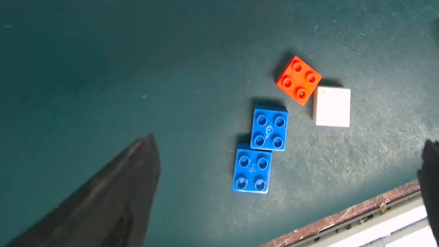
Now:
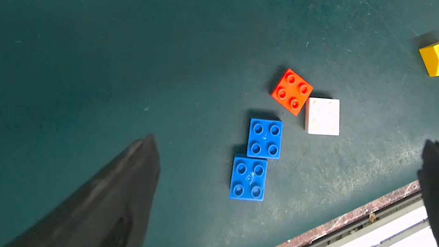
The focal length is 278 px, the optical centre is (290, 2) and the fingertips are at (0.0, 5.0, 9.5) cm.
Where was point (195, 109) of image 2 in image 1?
[196, 97]
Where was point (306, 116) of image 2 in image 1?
[314, 105]
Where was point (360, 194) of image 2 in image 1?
[370, 186]
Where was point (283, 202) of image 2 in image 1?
[289, 193]
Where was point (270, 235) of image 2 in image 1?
[275, 224]
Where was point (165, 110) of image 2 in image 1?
[165, 98]
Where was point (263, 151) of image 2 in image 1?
[267, 143]
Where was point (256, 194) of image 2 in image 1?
[260, 187]
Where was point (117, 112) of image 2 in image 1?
[115, 99]
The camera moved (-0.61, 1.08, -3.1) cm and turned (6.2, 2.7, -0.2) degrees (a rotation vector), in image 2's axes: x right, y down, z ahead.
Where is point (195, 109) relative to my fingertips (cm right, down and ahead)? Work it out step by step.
Match in image 1: (196, 97)
Lens distortion: small
Without the rotation = (196, 97) rotated by (-6.2, -2.7, 0.2) degrees = (176, 134)
Shift in y = 134 - 109 = 25 px
Pixels from centre = 134 - 2 = 132 px
Depth = (focal length × move down - pixels from centre × move ahead) / shift = (278 × 1.08 - 132 × (-3.1)) / 25 = (300.24 - (-409.2)) / 25 = 709.44 / 25 = 28.4 cm
Right of the camera ≈ -9.7 cm
Down from the camera ≈ 10.3 cm
From the fingertips = (right, down, depth) - fingertips = (-9.7, 10.3, 28.4) - (0.0, 5.0, 9.5) = (-9.7, 5.3, 18.9) cm
Between the fingers? no
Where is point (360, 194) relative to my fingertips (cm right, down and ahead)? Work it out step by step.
Match in image 1: (370, 186)
Lens distortion: small
Without the rotation = (370, 186) rotated by (-6.2, -2.7, 0.2) degrees = (361, 230)
Shift in y = 230 - 194 = 36 px
Pixels from centre = 230 - 2 = 228 px
Depth = (focal length × move down - pixels from centre × move ahead) / shift = (278 × 1.08 - 228 × (-3.1)) / 36 = (300.24 - (-706.8)) / 36 = 1007.04 / 36 = 28.0 cm
Right of the camera ≈ 7.1 cm
Down from the camera ≈ 18.1 cm
From the fingertips = (right, down, depth) - fingertips = (7.1, 18.1, 28.0) - (0.0, 5.0, 9.5) = (7.1, 13.1, 18.5) cm
Between the fingers? no
